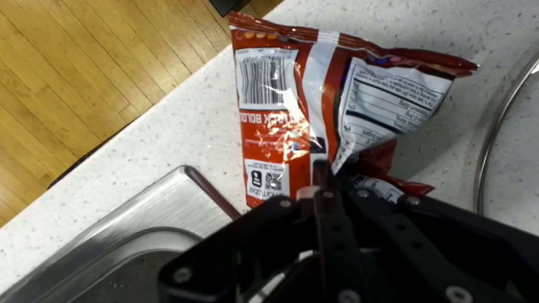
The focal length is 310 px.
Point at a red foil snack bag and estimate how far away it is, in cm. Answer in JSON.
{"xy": [337, 93], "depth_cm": 14.0}
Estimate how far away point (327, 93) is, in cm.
14.2
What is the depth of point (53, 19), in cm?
97.7
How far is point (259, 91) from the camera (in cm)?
15.8
